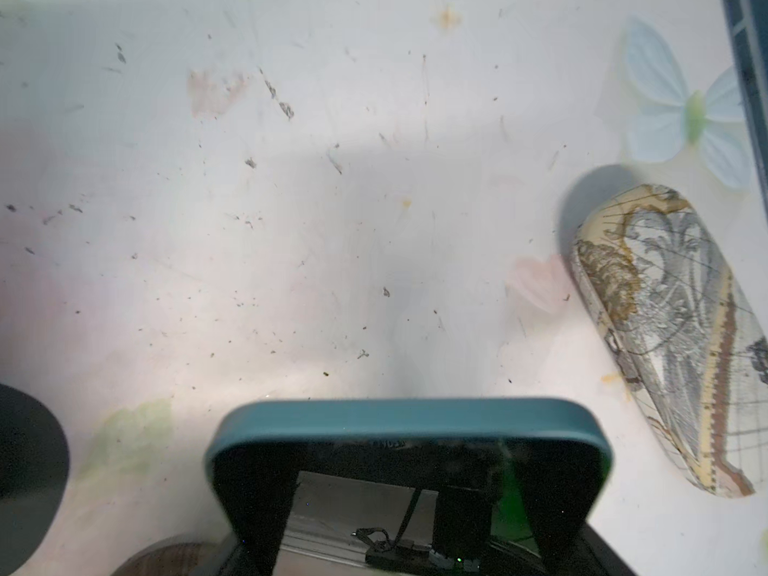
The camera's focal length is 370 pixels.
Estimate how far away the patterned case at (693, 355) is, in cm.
17.7
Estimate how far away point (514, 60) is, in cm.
21.0
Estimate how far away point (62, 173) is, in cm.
17.3
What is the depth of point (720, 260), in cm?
18.1
